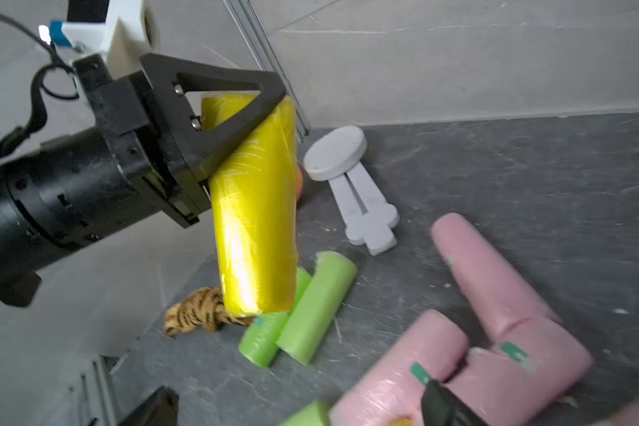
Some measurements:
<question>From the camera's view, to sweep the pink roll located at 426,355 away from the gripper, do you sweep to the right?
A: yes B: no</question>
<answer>A: yes</answer>
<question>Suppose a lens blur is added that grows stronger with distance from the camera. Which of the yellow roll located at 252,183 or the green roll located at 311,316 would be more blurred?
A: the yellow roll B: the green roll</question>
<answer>B: the green roll</answer>
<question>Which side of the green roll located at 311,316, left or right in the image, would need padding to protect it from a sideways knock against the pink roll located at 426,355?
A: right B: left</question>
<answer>A: right</answer>
